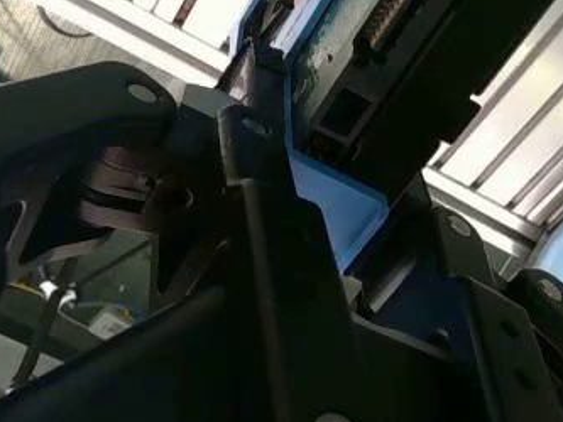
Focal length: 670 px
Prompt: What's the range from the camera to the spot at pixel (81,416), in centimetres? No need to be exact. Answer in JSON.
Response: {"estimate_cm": 6}

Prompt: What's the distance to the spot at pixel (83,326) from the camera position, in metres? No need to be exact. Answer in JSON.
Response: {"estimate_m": 1.79}

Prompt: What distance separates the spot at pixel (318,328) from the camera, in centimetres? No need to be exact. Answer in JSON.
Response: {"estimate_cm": 8}

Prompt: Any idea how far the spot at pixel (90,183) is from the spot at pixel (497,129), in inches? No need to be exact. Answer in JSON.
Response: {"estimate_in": 19}

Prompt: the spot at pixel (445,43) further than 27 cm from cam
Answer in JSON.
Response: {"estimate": false}

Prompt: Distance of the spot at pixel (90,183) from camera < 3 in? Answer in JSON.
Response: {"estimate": false}

